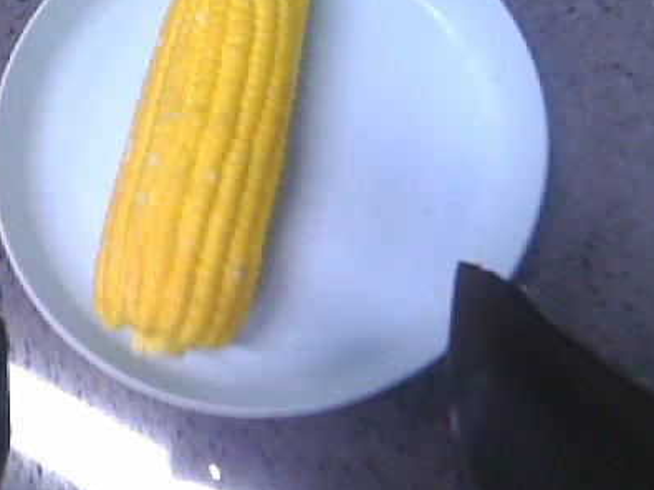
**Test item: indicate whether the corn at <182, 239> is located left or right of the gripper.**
left

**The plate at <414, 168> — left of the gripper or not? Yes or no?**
no

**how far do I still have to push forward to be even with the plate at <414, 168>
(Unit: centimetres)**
around 16.2 centimetres

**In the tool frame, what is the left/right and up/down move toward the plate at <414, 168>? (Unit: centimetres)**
right by 6.4 centimetres and down by 3.9 centimetres

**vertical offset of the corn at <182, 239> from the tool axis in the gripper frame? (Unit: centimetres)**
down by 4.1 centimetres

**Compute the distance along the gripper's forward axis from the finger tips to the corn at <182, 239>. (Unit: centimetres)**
around 11.3 centimetres

